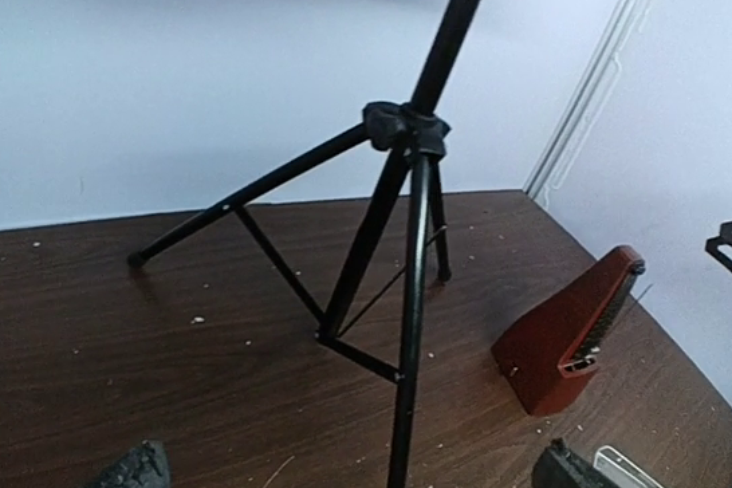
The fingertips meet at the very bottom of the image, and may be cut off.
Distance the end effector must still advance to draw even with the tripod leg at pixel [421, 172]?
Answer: roughly 8.6 in
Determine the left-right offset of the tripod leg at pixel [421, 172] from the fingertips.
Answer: 1.7 in to the right
